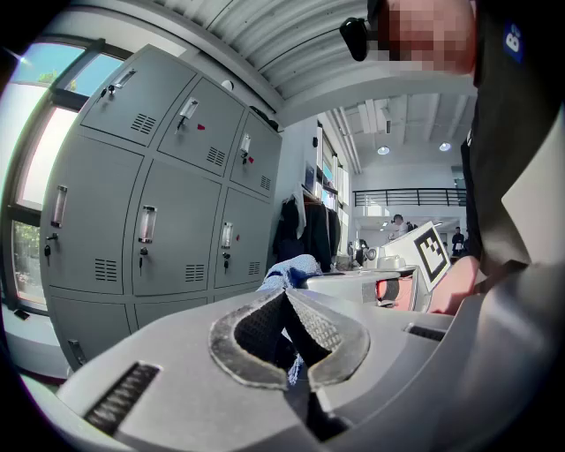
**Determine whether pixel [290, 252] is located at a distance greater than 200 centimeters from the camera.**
Nope

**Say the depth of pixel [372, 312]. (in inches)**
Approximately 2.5 inches

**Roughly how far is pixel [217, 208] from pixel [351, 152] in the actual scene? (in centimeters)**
Approximately 680.6 centimeters

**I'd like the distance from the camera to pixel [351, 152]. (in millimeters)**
Approximately 5334 millimeters

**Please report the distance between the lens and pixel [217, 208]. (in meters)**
Approximately 0.489 meters

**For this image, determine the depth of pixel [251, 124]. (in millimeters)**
Approximately 600 millimeters

